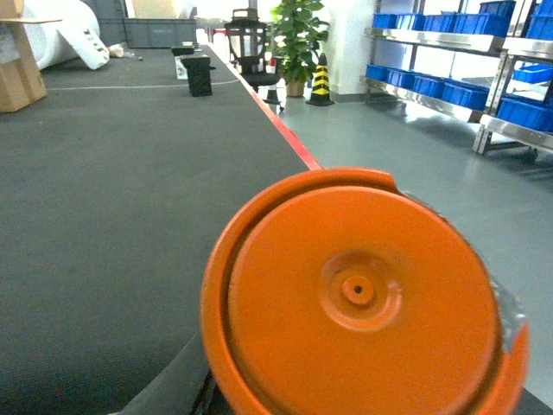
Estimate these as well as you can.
How far does the camera sit from the orange cap @ 359,295 in metres? A rough figure will do. Format: JSON
Answer:
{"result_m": 0.07}
Tell me how far it is between the orange cap @ 359,295 and pixel 150,325. Measure in metres. A rough figure will do. Format: JSON
Answer:
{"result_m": 0.35}
Pixel 89,59 is less than 1 metre from camera, true? Format: JSON
Answer:
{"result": false}
which of pixel 167,131 and pixel 150,325 does the camera see from farther away
Format: JSON
Answer:
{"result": "pixel 167,131"}
Guess how far pixel 259,114 is from the lens. Measure in metres. A rough figure will do. Format: JSON
Answer:
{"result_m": 1.10}
